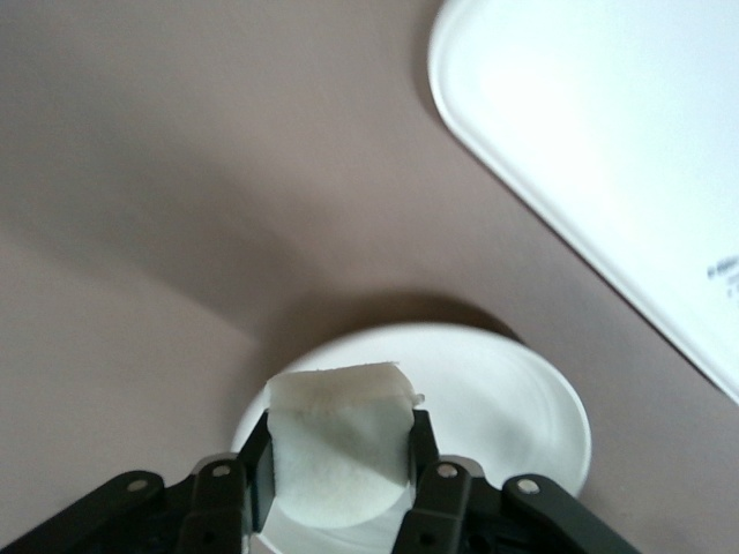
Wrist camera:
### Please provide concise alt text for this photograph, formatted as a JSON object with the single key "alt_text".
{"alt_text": "A robotic gripper holds a soft-looking item above a dish, with a larger flat object nearby on a plain surface."}

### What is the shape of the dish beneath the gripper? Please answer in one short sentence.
The dish is round.

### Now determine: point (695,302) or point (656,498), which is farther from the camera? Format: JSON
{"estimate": "point (656,498)"}

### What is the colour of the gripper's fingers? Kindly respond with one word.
Black

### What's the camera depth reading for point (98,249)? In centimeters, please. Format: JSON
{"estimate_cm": 20.9}

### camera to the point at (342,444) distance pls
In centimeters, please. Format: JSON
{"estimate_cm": 13.7}

